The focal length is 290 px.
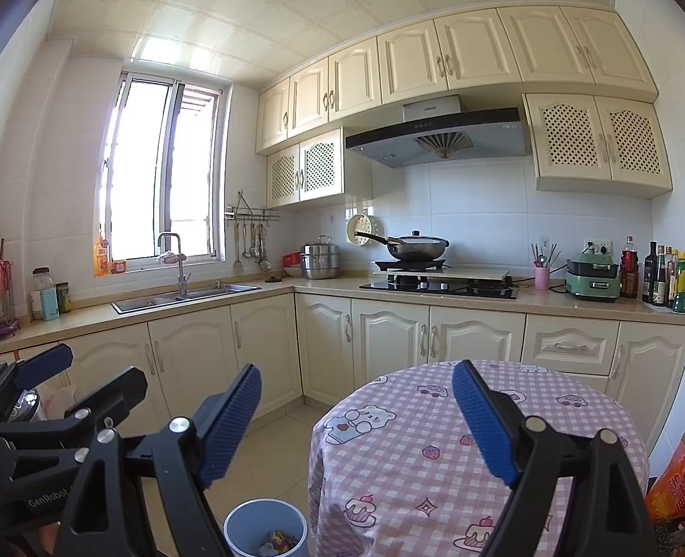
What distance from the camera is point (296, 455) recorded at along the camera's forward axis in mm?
1197

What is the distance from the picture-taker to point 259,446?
1249 mm

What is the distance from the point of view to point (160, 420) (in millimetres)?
953

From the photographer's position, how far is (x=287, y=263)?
2.142 m

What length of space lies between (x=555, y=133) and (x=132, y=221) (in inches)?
92.09

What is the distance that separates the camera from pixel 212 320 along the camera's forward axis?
120.2 cm

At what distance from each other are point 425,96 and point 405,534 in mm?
1552

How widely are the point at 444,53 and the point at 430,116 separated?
0.382 m

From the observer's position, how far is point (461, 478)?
0.897ft

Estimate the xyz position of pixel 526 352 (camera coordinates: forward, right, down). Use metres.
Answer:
(0.890, 0.692, 0.274)

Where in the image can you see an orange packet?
(677,477)

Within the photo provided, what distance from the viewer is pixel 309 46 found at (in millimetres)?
1385

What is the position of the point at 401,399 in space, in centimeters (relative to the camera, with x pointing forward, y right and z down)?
(50.0, 11.0, 22.9)

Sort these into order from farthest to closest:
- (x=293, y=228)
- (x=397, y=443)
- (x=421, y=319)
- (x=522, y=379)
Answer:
(x=293, y=228) → (x=421, y=319) → (x=522, y=379) → (x=397, y=443)

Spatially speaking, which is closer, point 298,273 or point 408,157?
point 408,157

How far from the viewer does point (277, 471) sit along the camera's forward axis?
1.076 m

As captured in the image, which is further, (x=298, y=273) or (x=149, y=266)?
(x=298, y=273)

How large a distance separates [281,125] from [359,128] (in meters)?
0.584
